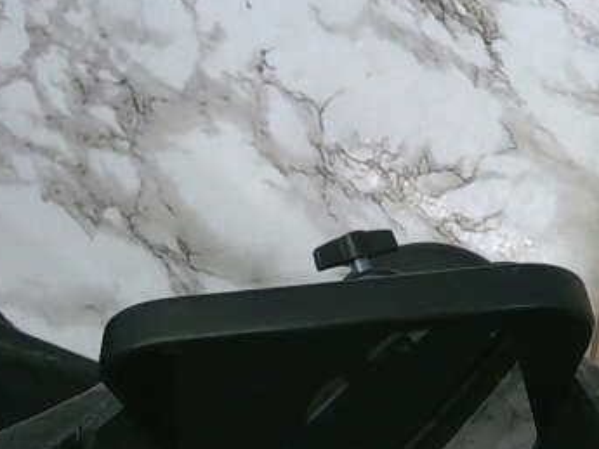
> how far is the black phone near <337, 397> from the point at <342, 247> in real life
Around 7.6 cm
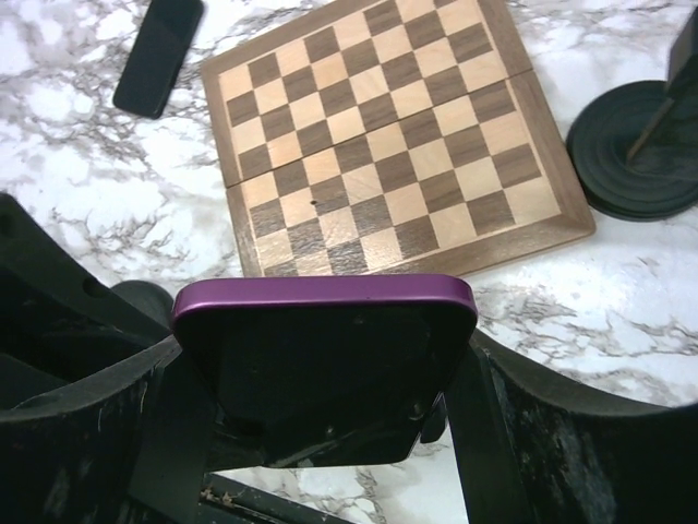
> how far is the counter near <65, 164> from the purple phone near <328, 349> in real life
Around 53.5 cm
